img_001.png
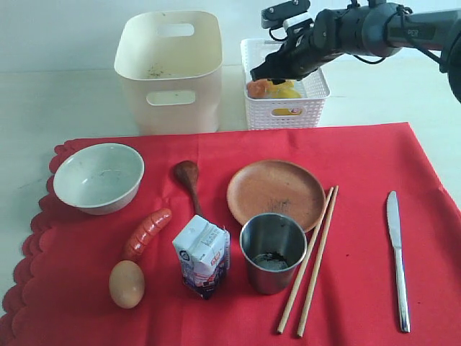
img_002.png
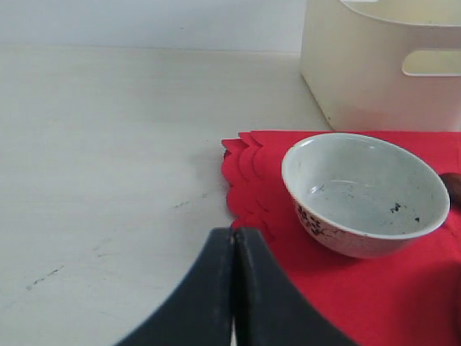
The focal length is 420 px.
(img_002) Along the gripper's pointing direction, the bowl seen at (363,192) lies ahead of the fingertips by 23.4 centimeters.
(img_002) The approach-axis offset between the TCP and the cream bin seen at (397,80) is 30.6 centimeters.
